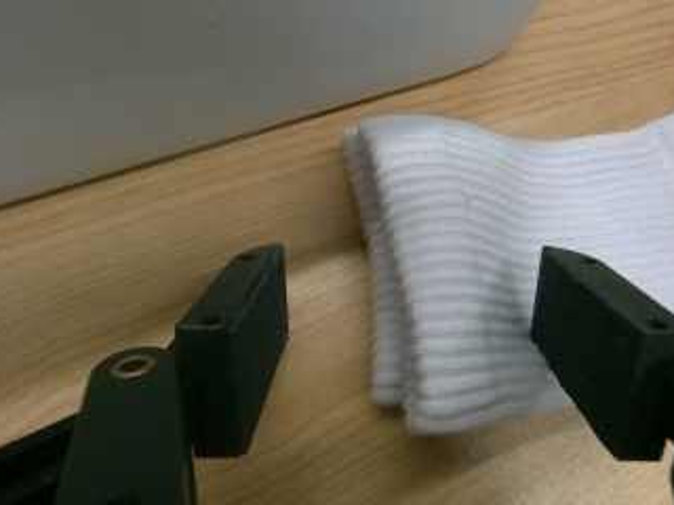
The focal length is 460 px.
direct distance the ribbed cuff seen at (470, 261)–the point at (639, 169) = 11.1 centimeters
camera-to-ribbed cuff seen at (470, 261) distance = 14.1 centimeters
the point at (144, 400) distance from viewpoint = 6.5 centimeters
